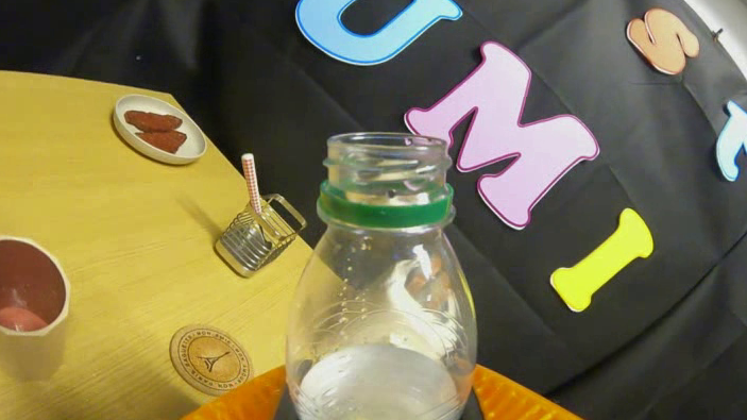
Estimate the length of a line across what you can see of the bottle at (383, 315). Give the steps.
Real size ≈ 5.4 cm
Edge pixels: (293, 305), (475, 326)
Size in the image = sqrt((475 - 293)^2 + (326 - 305)^2) = 183 px
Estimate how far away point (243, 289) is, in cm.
45.2
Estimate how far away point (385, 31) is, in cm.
61.7
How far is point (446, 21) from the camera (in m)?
0.602
